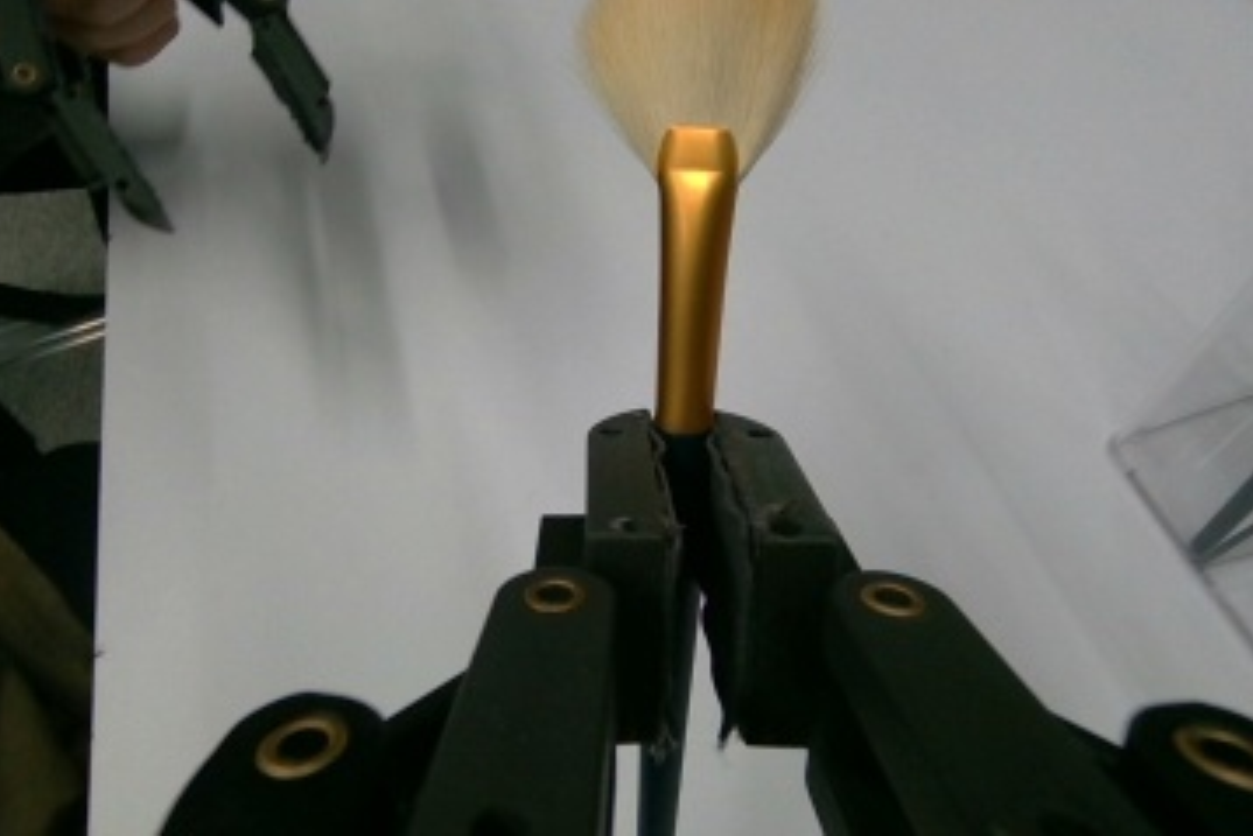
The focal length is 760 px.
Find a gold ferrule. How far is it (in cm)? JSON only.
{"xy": [698, 152], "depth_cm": 8.4}
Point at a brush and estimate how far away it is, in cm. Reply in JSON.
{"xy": [698, 57], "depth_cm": 8.5}
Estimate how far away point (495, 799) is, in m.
0.049
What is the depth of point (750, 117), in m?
0.086
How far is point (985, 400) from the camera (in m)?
0.240
